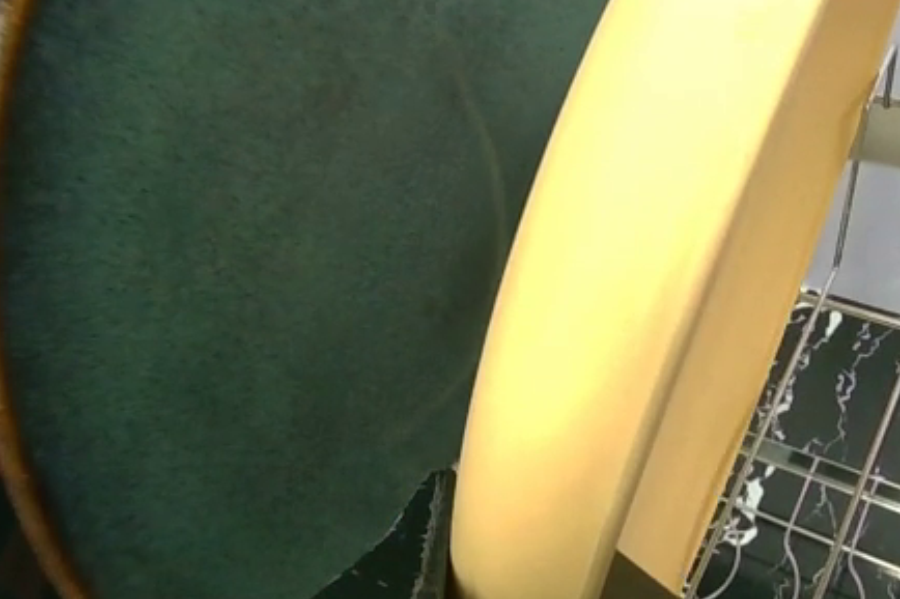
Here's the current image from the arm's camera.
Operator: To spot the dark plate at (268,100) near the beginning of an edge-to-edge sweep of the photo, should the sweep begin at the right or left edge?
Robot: left
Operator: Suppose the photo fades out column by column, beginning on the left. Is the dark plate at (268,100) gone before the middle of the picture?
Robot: yes
